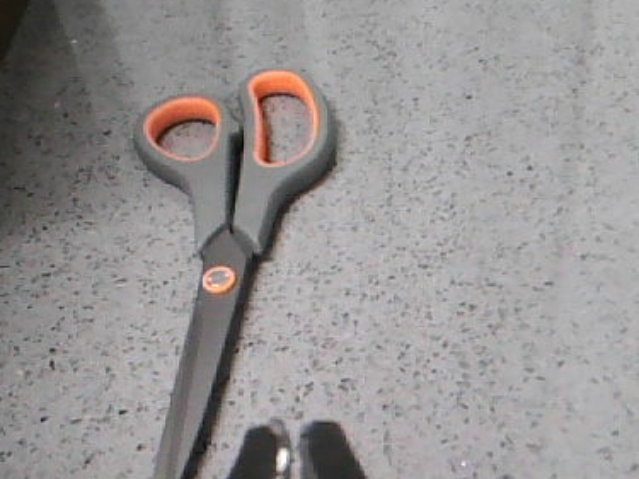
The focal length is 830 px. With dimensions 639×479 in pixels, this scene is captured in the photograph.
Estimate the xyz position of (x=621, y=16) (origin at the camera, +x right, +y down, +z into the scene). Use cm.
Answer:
(13.0, -9.6, 36.9)

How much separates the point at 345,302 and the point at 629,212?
0.326 ft

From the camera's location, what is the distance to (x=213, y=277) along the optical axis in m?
0.27

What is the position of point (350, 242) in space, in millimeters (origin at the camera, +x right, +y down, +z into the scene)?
(10, 1, 285)

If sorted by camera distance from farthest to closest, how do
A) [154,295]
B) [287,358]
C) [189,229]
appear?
[189,229]
[154,295]
[287,358]

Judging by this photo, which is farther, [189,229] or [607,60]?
[607,60]

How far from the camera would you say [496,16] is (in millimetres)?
381

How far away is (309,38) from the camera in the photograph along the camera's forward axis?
0.39m

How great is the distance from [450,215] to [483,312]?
46 mm

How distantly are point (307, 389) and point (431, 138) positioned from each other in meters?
0.12

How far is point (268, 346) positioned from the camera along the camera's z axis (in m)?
0.26

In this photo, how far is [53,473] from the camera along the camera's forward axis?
0.758 feet

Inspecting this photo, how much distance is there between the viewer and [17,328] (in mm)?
273

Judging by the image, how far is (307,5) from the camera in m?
0.41

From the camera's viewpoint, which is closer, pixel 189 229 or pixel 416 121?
pixel 189 229

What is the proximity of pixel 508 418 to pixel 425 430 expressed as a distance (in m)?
0.02

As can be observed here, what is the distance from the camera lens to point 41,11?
0.44m

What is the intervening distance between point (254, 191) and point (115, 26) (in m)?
0.17

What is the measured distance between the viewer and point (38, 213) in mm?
315

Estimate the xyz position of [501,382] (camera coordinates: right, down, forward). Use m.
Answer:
(0.051, 0.040, 0.237)

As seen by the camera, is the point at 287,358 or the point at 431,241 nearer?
the point at 287,358

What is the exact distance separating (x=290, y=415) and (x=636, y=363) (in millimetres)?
98

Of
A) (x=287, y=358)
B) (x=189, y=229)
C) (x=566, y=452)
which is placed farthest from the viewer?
(x=189, y=229)
